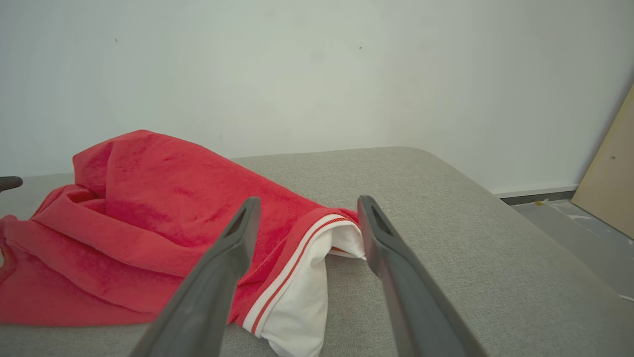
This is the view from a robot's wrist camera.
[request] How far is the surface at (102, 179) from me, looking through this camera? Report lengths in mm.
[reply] 270mm
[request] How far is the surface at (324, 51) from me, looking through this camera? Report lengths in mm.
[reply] 612mm
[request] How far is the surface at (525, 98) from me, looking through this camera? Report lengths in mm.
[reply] 740mm
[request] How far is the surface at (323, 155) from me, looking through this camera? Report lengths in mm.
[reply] 514mm
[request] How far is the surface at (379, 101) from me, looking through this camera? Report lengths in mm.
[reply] 688mm
